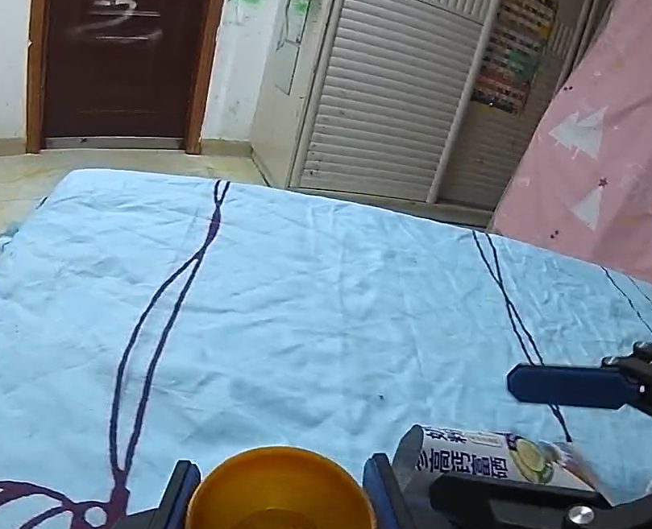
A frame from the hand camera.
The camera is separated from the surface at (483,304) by 31.2 cm.
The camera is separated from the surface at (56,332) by 18.9 cm.
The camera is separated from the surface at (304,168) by 212.9 cm.
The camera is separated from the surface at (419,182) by 236.6 cm.
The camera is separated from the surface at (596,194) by 150.5 cm.
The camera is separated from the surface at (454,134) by 226.7 cm.
